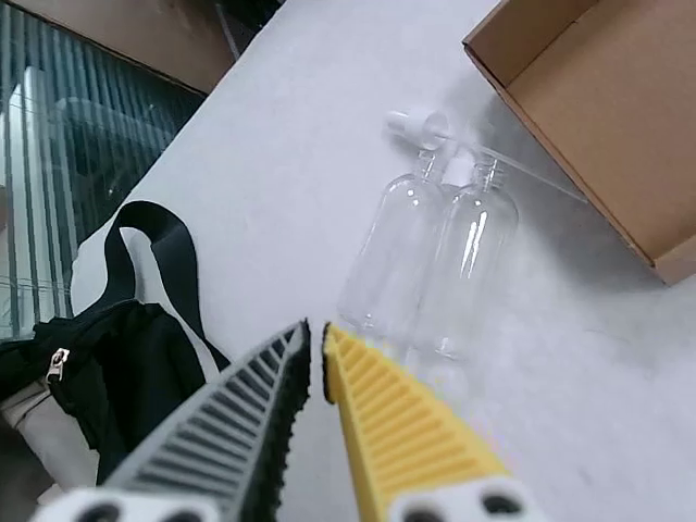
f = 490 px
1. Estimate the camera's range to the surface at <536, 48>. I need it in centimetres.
The camera is separated from the surface at <536, 48> by 26.7 cm.
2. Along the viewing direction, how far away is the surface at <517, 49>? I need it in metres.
The camera is separated from the surface at <517, 49> by 0.263 m.
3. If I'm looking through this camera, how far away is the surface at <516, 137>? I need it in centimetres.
The depth of the surface at <516, 137> is 27.0 cm.
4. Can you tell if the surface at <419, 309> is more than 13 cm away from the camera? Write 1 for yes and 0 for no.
1
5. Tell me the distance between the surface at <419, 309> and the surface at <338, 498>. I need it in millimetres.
The segment joining the surface at <419, 309> and the surface at <338, 498> has a length of 126 mm.
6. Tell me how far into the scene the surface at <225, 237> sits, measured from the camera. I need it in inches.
The depth of the surface at <225, 237> is 15.3 in.
